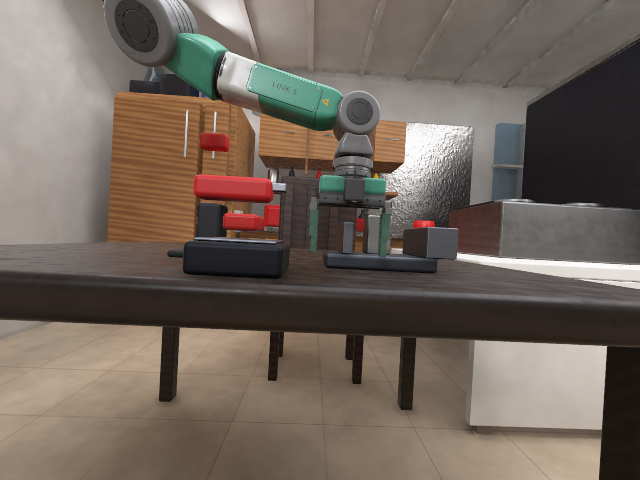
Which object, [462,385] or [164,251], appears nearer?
[164,251]

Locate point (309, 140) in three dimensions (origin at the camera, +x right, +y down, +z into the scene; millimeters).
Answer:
(-110, -1046, 2916)

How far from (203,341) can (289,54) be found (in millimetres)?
3284

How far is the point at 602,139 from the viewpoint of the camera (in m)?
2.040

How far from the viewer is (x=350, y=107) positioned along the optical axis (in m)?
0.446

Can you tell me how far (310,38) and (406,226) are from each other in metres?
2.423

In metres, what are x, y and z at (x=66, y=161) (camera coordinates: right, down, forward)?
(-2.144, -0.664, 2.346)

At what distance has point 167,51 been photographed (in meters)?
0.413

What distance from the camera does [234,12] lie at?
274.6cm

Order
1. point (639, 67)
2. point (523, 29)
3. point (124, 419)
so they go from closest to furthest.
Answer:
point (124, 419) → point (639, 67) → point (523, 29)

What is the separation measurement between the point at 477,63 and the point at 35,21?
13.590 ft

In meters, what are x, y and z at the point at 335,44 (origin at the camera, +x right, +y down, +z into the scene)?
(0.174, -2.200, 3.120)

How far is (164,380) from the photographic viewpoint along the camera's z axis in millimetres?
1311

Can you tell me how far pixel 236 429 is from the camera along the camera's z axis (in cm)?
115.8

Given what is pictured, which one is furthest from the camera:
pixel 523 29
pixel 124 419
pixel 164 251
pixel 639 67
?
pixel 523 29

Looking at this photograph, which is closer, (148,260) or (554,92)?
(148,260)

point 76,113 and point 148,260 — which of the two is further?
point 76,113

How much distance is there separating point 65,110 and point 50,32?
553mm

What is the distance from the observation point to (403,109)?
367.8cm

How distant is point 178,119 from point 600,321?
291.2 centimetres

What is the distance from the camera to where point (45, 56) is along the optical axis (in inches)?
83.42

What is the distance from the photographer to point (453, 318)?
333mm

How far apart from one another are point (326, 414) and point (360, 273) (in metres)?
1.105
